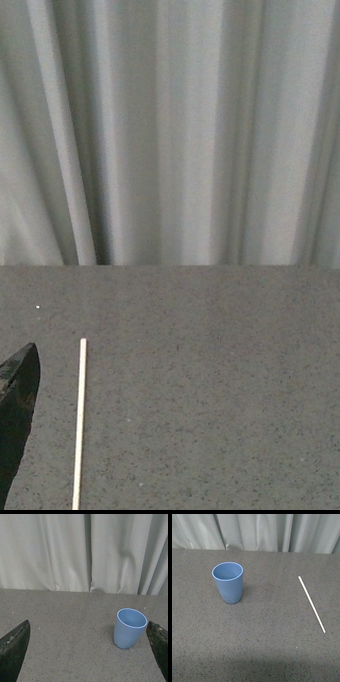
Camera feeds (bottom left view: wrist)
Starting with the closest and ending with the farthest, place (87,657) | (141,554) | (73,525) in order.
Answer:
(87,657) → (73,525) → (141,554)

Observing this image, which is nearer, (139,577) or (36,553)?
(36,553)

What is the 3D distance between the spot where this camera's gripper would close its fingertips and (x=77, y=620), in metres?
0.406

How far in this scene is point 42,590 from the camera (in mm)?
669

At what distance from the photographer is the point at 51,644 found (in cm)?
40.5

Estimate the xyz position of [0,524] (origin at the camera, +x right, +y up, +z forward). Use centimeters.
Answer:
(-29.9, 26.3, 48.0)

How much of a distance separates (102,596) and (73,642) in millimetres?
317

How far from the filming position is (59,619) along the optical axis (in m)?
0.501

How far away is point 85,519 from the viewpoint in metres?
0.504

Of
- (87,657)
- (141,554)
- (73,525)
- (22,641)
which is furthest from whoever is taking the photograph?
(141,554)

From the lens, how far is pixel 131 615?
0.409 m

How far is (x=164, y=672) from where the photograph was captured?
0.085 metres

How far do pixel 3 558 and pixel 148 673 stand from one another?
2.131 ft

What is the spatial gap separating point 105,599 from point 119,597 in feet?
0.234

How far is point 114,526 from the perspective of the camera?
1.745 ft

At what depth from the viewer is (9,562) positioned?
0.569 m

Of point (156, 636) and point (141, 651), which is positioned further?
point (141, 651)

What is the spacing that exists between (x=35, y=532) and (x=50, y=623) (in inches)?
13.62

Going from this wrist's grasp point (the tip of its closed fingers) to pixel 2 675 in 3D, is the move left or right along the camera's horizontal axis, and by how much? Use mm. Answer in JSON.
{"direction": "left", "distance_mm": 43}

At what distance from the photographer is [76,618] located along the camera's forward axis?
1.681 ft

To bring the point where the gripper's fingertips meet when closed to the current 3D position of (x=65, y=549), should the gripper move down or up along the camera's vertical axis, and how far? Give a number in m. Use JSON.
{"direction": "up", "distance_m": 0.215}

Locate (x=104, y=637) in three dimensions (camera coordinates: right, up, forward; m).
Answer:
(0.064, -0.125, 0.448)

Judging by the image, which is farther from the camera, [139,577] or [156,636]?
[139,577]

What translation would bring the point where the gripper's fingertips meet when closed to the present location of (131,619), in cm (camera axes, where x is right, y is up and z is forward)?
(13.4, -4.2, 31.0)

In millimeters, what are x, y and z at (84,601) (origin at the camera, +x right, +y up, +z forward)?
(3, -18, 618)

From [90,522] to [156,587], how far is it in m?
0.442

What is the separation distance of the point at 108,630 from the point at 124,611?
0.347 ft
